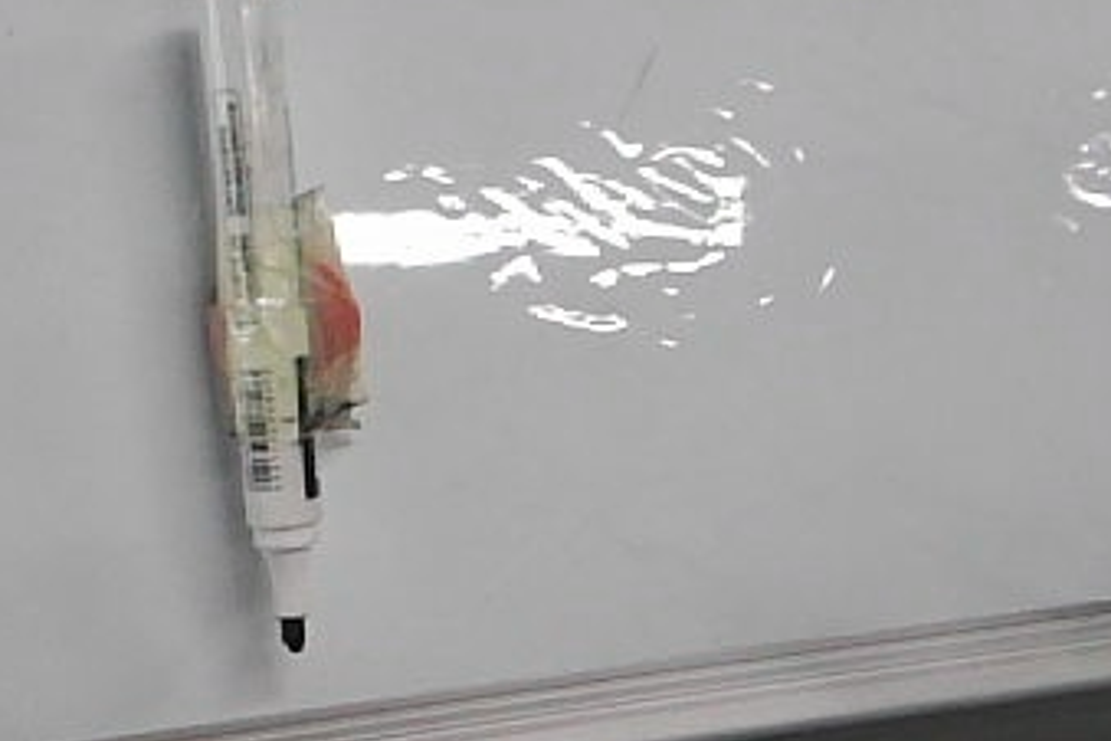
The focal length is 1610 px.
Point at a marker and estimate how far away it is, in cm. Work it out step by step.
Position in the image: (267, 336)
Endpoints: (217, 295), (298, 288)
Size in the image = sqrt((298 - 217)^2 + (295 - 288)^2) = 81 px
Real size ≈ 1.5 cm
Depth = focal length * real size / size in the image = 1610 * 1.5 / 81 = 29.8 cm
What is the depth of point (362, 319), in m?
0.331
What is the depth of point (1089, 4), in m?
0.360
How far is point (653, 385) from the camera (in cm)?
34.6
